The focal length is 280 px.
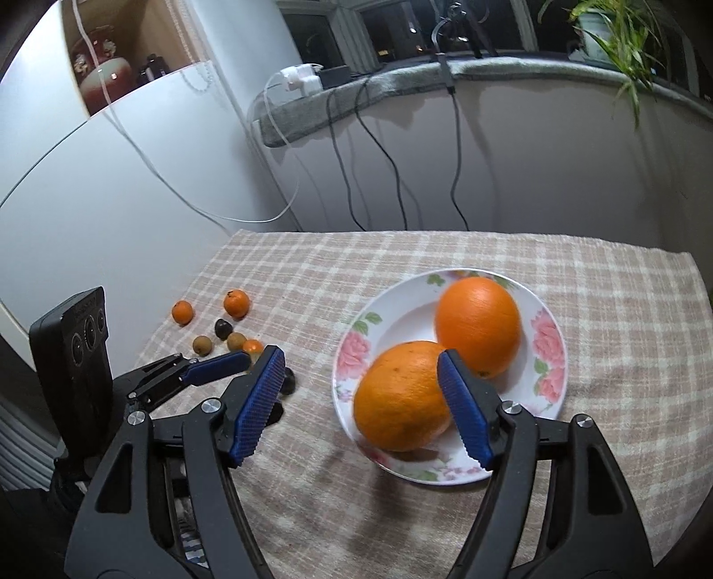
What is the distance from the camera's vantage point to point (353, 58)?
88.1 centimetres

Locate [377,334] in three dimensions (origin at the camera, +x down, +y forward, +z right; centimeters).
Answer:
(4.6, 23.4, 1.6)

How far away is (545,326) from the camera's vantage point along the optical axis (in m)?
0.17

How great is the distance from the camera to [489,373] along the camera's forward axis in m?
0.16

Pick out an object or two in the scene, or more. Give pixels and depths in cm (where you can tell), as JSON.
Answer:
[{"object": "white floral plate", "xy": [410, 312], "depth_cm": 24.2}, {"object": "checked tablecloth", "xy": [624, 348]}]

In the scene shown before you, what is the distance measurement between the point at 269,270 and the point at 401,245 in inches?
7.83

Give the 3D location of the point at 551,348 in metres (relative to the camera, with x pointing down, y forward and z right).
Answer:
(0.049, 0.161, 0.141)

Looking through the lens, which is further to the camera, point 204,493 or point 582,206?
point 582,206

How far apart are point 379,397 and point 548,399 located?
115 mm

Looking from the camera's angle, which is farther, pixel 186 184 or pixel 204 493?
pixel 186 184

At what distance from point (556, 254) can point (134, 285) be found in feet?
2.06

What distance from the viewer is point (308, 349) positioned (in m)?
0.27

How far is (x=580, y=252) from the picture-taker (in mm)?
235

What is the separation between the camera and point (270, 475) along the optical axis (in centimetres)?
18.2

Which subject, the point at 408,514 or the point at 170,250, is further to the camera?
the point at 170,250

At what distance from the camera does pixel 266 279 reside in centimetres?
38.7

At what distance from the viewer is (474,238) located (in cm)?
30.7

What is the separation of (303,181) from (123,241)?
41.5 centimetres
